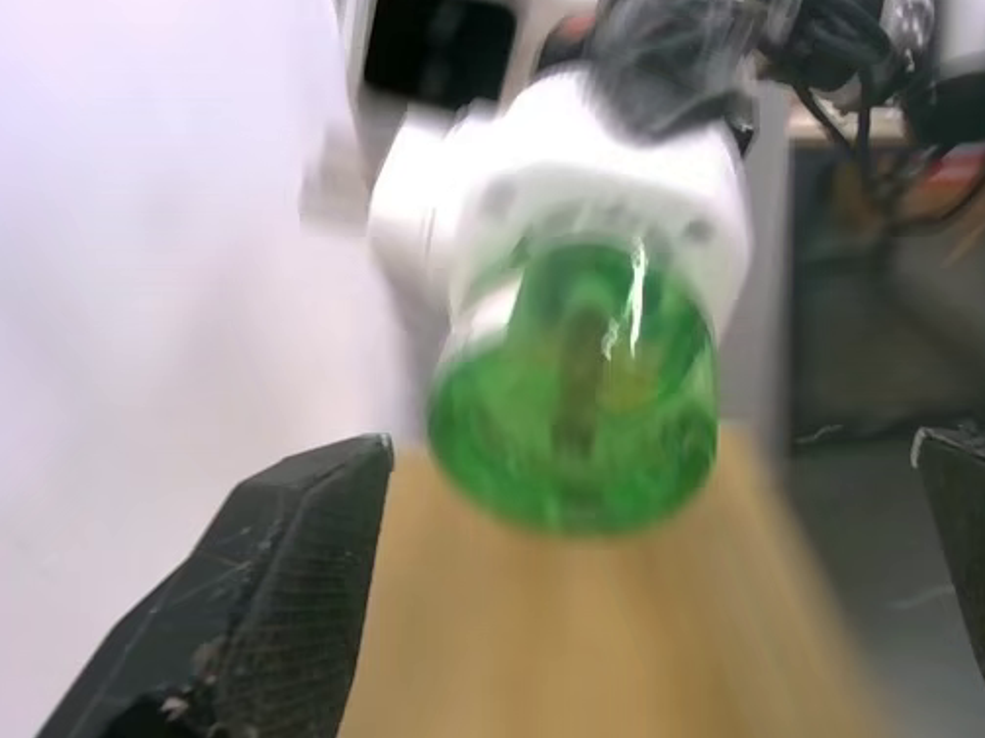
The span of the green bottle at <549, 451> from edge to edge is 0.044 meters.
